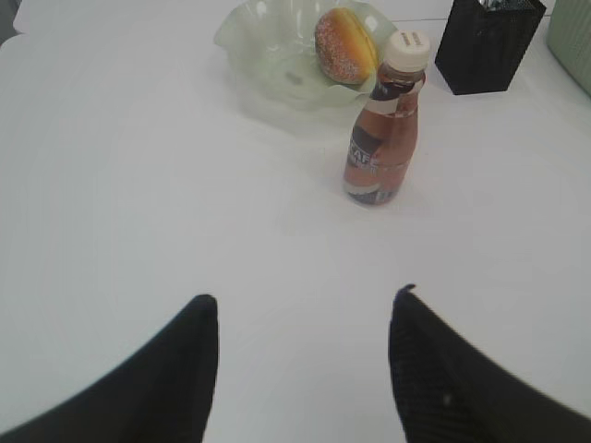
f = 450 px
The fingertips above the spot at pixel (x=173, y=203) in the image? No.
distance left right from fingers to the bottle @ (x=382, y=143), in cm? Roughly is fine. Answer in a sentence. The lateral shift required before the jaws line up with the bottle @ (x=382, y=143) is 7 centimetres right.
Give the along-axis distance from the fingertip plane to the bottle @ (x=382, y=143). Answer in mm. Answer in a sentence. Along where the gripper points, the separation between its tips and the bottle @ (x=382, y=143) is 282 millimetres.
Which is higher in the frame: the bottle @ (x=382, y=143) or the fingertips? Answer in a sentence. The bottle @ (x=382, y=143) is higher in the frame.
